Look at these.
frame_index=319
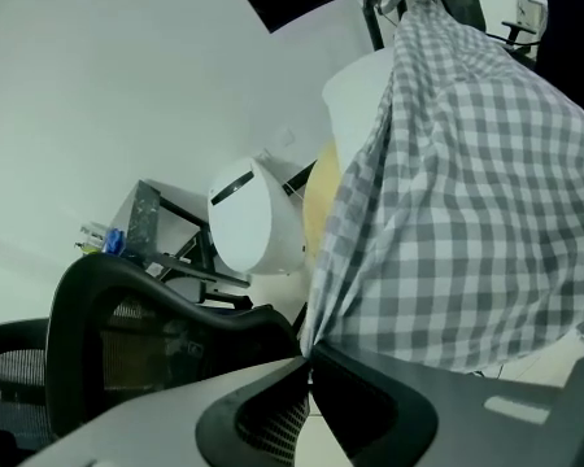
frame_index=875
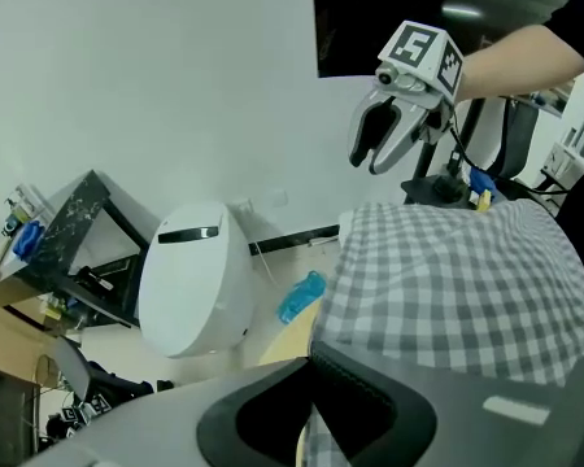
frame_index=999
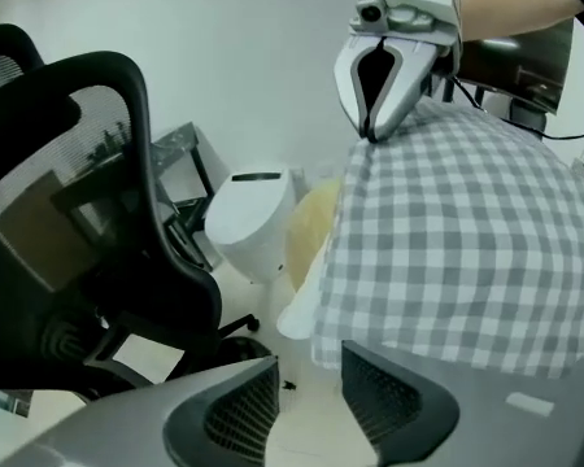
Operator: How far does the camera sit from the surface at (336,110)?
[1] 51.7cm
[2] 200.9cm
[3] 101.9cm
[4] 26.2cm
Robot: 3
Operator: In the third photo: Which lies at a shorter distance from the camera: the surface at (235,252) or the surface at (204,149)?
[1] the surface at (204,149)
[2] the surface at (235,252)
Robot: 2
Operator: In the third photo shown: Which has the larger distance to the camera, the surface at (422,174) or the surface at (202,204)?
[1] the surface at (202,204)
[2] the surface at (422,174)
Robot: 1
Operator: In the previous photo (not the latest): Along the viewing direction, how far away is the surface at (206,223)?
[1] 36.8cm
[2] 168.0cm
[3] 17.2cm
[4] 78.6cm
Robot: 4
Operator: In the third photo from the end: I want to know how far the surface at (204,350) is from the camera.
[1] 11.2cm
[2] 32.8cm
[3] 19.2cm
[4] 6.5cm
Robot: 2
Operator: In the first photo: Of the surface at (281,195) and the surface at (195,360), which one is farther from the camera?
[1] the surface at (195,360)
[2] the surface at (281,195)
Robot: 2
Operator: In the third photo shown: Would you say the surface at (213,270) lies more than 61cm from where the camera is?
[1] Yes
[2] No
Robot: 1
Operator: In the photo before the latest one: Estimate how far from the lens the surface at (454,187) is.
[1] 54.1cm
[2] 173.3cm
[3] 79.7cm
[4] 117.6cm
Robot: 1
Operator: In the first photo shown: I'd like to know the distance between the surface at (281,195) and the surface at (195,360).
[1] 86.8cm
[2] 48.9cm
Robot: 1
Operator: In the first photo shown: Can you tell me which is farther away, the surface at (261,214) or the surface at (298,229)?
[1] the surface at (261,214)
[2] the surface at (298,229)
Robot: 2
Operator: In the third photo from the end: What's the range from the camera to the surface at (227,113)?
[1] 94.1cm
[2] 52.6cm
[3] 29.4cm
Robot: 1
